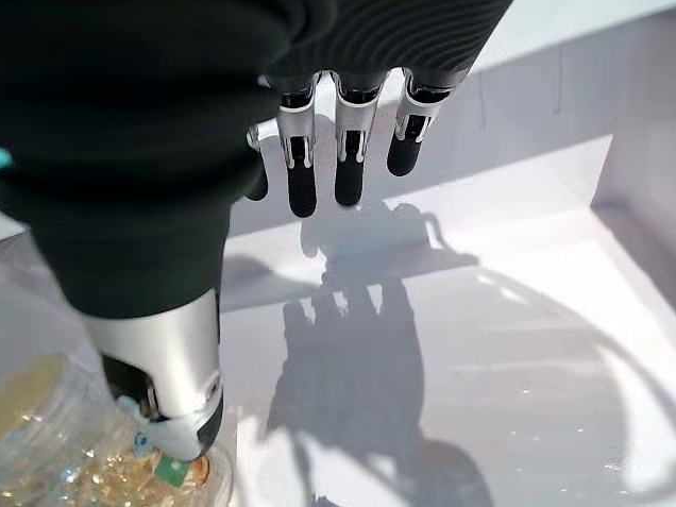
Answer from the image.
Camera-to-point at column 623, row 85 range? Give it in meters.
0.119 meters
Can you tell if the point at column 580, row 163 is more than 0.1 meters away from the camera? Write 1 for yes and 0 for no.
1
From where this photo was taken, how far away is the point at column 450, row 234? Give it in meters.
0.197 meters
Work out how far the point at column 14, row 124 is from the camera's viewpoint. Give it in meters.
0.040 meters
